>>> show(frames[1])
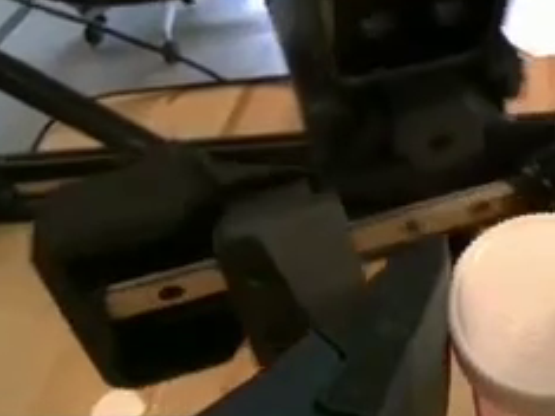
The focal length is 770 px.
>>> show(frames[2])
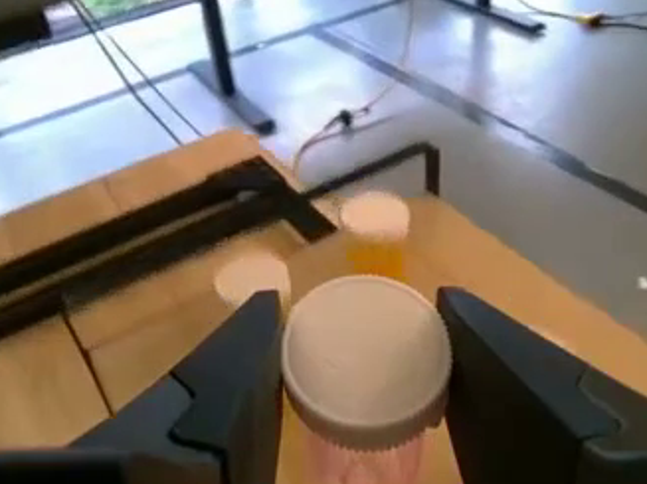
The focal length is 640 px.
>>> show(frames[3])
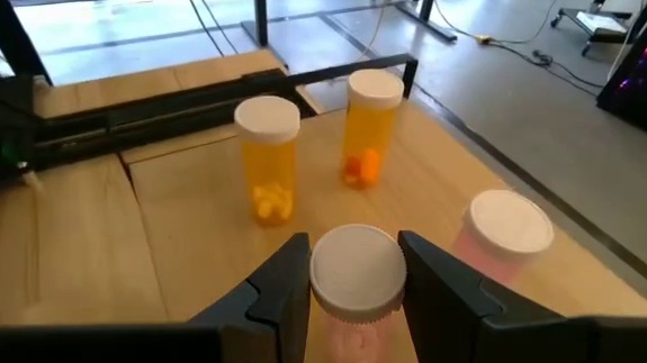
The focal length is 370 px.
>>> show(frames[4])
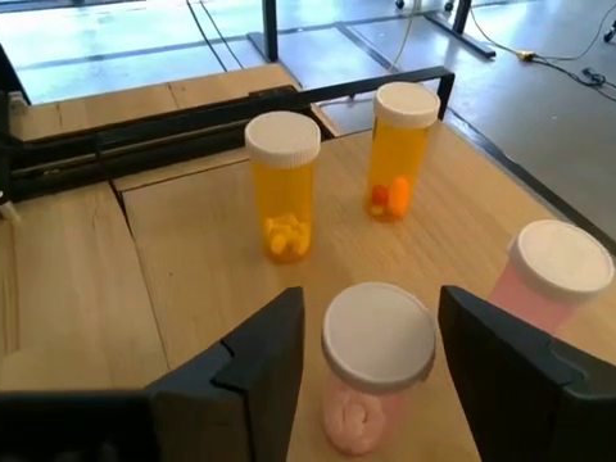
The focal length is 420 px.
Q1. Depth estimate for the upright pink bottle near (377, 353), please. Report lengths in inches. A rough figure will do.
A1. 4 inches

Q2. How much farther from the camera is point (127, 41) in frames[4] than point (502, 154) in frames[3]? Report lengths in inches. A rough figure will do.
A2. 32 inches

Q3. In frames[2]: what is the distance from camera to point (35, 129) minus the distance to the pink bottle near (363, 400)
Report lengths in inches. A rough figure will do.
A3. 101 inches

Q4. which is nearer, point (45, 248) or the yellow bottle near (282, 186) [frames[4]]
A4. the yellow bottle near (282, 186)

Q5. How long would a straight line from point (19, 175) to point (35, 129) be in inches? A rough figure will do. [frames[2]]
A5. 14 inches

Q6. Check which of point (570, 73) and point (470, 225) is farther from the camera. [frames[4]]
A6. point (570, 73)

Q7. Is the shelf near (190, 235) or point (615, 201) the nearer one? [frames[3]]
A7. the shelf near (190, 235)

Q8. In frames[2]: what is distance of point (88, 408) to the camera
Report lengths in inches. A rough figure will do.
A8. 18 inches

